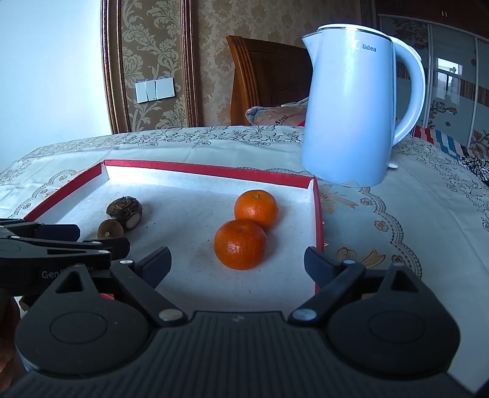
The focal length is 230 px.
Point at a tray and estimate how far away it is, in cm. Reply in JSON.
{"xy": [185, 200], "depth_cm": 27.2}
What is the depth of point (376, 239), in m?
0.202
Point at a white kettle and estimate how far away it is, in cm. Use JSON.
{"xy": [352, 132], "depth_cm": 27.7}
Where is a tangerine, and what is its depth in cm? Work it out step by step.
Position in the image: (240, 242)
Opposite edges: (214, 244), (266, 244)
Apparent size = 266 - 214 = 52 px
Physical size: about 4.1 cm
Depth = focal length * physical size / apparent size = 230 * 4.1 / 52 = 18.1 cm
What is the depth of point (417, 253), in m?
0.177
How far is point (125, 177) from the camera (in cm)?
31.8
